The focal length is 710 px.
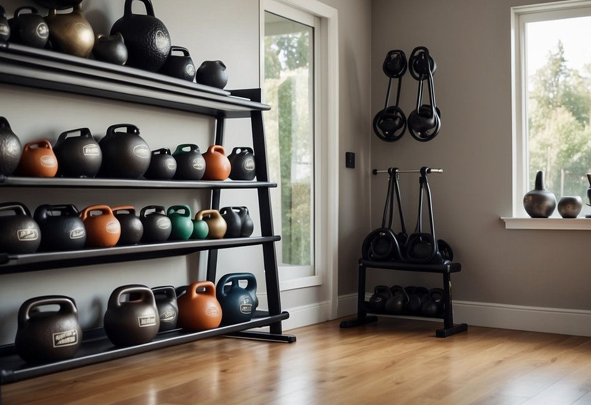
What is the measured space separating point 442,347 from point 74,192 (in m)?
2.20

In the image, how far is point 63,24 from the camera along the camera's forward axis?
111 inches

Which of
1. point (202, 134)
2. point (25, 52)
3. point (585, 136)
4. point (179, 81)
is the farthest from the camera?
point (585, 136)

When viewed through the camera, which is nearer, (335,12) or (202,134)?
(202,134)

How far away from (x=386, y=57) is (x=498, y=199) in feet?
4.17

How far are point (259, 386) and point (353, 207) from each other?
2.43 m

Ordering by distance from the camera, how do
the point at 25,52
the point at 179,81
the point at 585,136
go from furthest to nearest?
the point at 585,136, the point at 179,81, the point at 25,52

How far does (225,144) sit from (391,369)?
61.2 inches

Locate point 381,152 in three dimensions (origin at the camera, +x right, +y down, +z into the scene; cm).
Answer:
(66, -39, 541)

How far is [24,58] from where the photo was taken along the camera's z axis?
2.56m

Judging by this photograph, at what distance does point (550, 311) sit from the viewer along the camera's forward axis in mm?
4691

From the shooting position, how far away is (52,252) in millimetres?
2656

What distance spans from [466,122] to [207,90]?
2.31 meters

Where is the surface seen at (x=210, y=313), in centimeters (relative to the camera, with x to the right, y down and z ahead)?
(-41, 53, 343)

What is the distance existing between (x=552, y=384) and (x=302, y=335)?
1605 mm

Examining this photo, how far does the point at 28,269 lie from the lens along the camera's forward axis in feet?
9.49

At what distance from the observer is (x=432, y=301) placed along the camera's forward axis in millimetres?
4638

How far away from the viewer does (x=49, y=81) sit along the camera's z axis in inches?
113

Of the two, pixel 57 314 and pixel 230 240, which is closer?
pixel 57 314

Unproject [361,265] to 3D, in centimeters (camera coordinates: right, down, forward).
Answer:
(45, 42, 481)

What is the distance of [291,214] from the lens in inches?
185

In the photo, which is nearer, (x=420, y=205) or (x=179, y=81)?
(x=179, y=81)

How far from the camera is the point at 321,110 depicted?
4.98 metres
